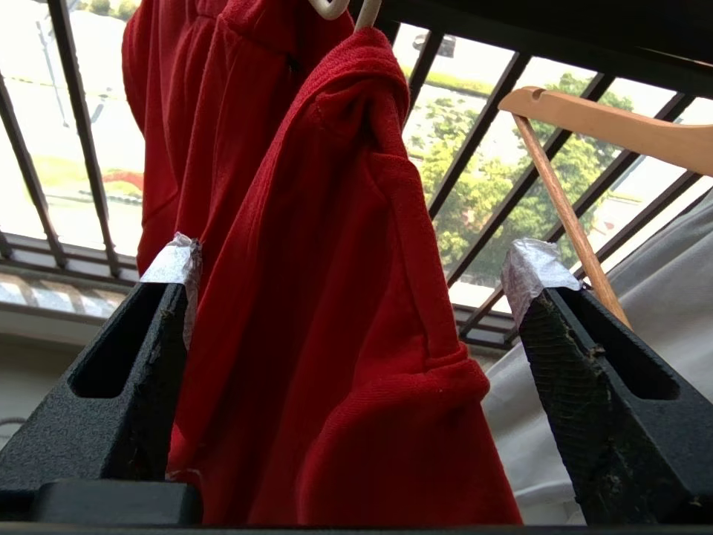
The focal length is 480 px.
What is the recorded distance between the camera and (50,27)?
690 millimetres

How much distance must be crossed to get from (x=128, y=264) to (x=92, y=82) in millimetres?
448

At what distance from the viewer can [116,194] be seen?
3.118ft

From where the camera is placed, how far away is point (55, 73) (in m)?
0.752

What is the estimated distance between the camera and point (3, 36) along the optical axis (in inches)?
27.35

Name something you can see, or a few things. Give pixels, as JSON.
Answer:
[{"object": "wooden hanger", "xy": [654, 141]}]

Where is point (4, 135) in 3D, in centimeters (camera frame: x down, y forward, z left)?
(-24.7, 83.6, 65.9)

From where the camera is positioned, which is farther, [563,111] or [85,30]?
[85,30]

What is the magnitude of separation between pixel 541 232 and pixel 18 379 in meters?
1.324

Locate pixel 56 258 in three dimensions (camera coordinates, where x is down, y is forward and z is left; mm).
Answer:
(-22, 1059, 702)

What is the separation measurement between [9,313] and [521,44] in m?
1.265

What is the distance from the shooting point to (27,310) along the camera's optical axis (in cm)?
106.0

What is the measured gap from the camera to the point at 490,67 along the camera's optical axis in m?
0.718

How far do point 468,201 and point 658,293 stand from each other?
1.625 ft

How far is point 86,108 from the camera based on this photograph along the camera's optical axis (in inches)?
31.36

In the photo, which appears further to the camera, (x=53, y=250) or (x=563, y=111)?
(x=53, y=250)

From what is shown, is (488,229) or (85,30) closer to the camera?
(85,30)

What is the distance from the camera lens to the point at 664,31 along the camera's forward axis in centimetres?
60.6
